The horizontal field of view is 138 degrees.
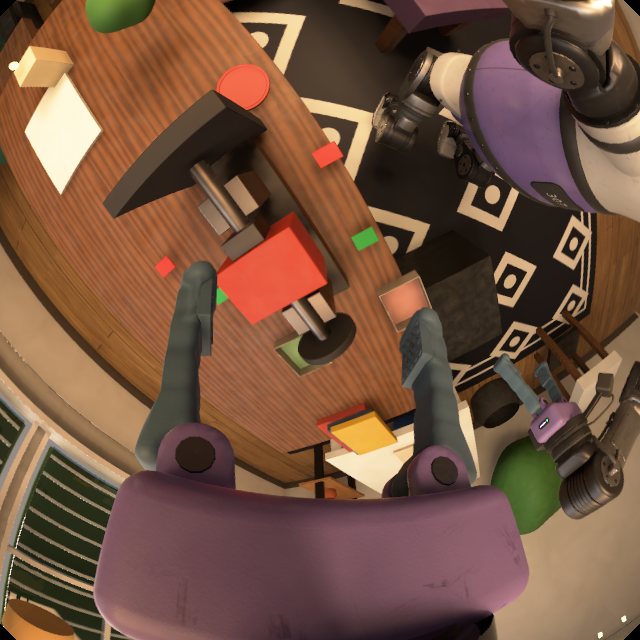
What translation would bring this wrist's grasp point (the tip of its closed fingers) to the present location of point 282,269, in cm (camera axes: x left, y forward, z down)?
(5.0, 22.8, -6.3)

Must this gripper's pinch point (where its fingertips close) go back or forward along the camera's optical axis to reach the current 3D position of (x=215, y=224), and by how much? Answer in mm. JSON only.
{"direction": "forward", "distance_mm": 232}

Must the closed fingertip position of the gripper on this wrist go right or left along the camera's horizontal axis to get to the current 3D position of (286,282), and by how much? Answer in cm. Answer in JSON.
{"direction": "left", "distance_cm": 4.6}

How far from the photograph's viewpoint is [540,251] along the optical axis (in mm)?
1294

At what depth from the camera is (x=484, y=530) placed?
0.04 m

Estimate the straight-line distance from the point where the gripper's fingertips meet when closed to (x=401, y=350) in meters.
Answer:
0.05

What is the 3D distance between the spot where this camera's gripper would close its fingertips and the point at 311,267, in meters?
0.24

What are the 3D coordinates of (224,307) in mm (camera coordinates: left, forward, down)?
(249, 664, -33)

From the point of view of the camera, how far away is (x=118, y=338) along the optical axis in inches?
63.80

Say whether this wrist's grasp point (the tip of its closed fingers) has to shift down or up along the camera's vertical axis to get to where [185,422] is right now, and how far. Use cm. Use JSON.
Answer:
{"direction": "down", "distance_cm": 3.3}

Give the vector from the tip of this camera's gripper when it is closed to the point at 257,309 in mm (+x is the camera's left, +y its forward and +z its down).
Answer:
(94, 265, -9)

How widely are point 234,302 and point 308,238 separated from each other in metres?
0.15

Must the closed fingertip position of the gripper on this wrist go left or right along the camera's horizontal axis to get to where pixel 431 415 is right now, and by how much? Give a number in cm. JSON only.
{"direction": "right", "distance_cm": 4.1}

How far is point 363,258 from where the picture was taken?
60.0cm

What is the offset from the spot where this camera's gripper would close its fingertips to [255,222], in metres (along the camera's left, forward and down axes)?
(0.087, 0.206, -0.127)

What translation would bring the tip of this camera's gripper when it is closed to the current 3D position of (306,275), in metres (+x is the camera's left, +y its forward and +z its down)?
(0.017, 0.235, -0.056)

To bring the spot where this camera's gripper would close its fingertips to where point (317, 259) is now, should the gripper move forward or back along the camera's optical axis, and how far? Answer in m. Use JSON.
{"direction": "forward", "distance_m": 0.257}

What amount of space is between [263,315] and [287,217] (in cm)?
15.8

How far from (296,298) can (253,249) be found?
0.10 metres

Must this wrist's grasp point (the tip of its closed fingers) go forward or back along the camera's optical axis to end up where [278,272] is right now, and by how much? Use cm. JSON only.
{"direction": "forward", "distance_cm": 23.0}
